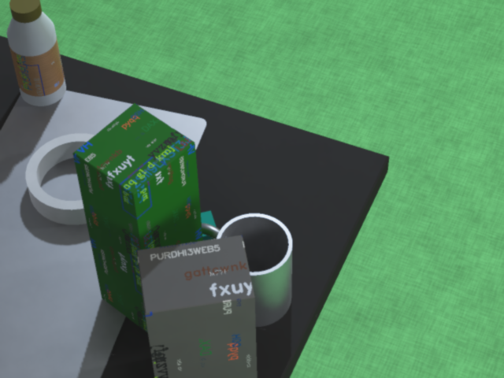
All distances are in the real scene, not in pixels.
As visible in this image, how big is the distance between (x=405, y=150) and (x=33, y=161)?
3.349ft

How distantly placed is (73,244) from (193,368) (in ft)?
0.752

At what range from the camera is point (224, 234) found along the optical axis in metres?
1.092

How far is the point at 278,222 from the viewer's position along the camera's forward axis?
109.3 centimetres

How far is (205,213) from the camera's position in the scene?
1179 millimetres

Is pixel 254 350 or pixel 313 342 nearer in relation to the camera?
pixel 254 350

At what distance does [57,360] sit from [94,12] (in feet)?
4.415

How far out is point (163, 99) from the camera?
130.1cm

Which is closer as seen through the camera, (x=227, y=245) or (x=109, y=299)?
(x=227, y=245)

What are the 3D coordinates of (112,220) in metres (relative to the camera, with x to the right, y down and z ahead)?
(-0.114, 0.025, 1.011)

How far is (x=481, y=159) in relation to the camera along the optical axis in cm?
210.1

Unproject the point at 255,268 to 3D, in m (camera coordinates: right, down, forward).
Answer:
(0.003, 0.075, 1.157)

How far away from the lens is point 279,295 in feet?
3.596

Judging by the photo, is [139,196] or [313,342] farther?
[313,342]

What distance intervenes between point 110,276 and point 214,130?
244 mm

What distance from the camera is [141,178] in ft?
3.157

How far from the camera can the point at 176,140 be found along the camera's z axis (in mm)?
986
